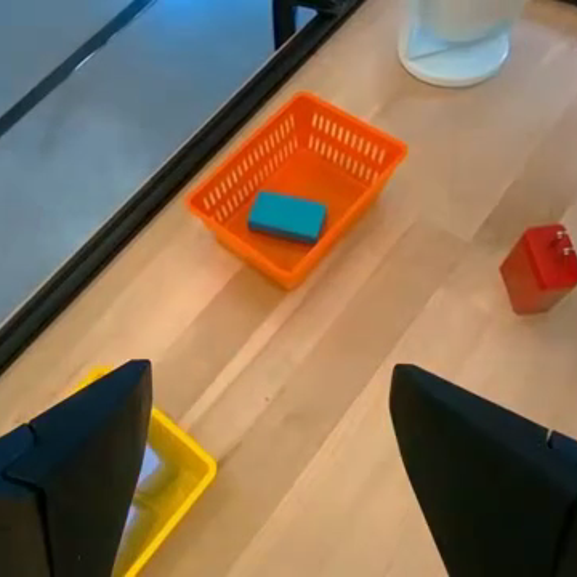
Prompt: How far away from the viewer does the teal block at (x=289, y=217) sit?
Response: 43.8 cm

Prompt: Measure the width of the red block at (x=542, y=271) from the image.
Response: 5.6 cm

Prompt: hey which is further back, the orange tray at (x=318, y=157) or the yellow tray at (x=172, y=446)
Response: the orange tray

Prompt: how far apart the teal block at (x=289, y=217) and the red block at (x=542, y=271)
Response: 19.1 cm

Prompt: Kindly provide the distance between the orange tray at (x=318, y=157) and the yellow tray at (x=172, y=446).
Response: 29.0 cm

